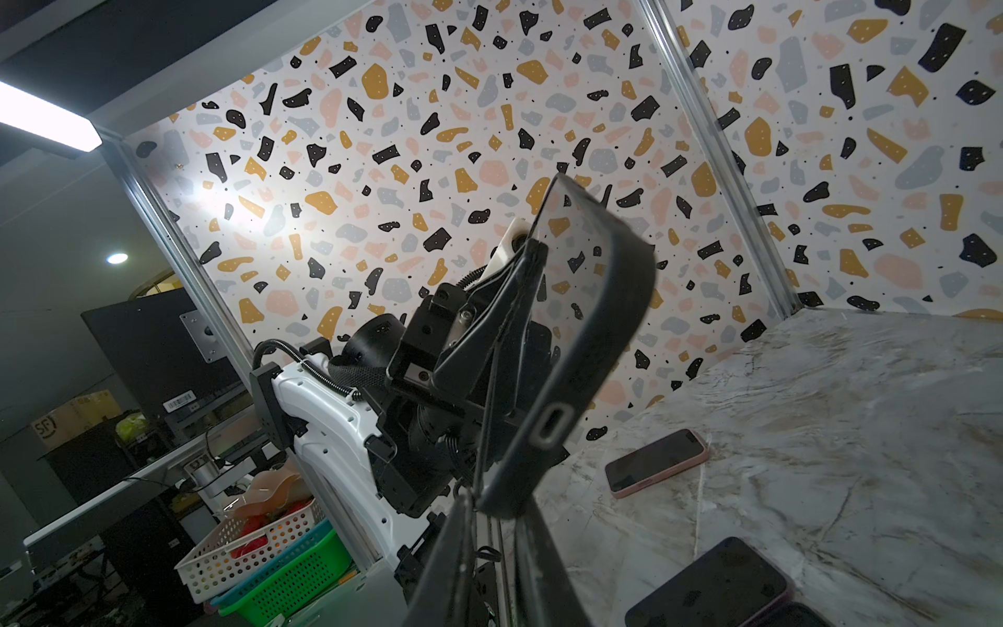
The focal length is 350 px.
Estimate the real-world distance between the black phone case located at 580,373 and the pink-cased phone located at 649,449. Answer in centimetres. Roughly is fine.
58 cm.

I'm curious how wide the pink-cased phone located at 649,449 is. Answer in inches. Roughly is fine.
2 in.

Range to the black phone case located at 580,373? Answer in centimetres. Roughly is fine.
6 cm.

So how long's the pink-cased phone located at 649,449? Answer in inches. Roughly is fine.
6 in.

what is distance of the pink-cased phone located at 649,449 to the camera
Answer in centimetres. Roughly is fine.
56 cm.

